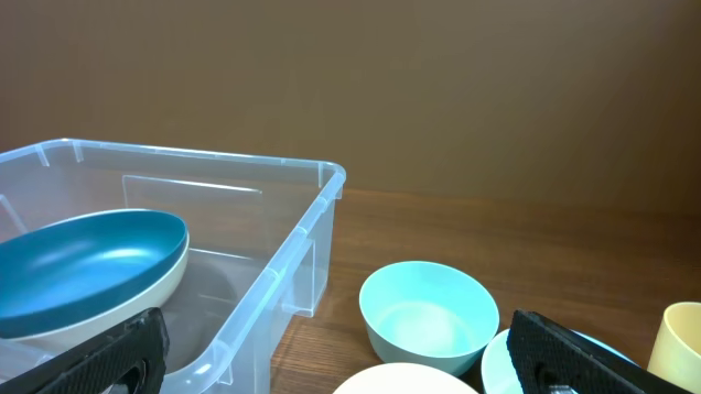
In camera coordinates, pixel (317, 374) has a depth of 29.9 cm.
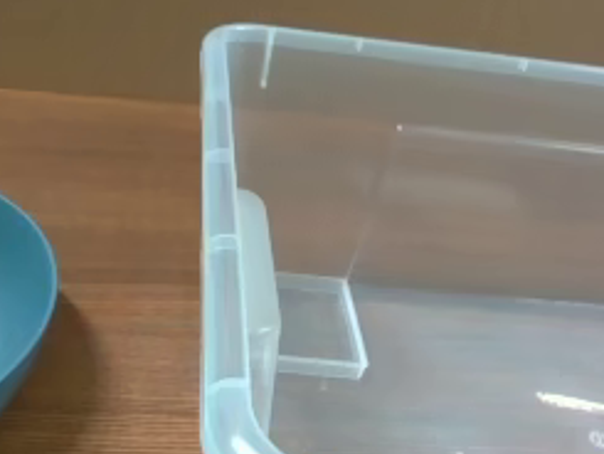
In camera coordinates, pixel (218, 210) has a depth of 22.6 cm.
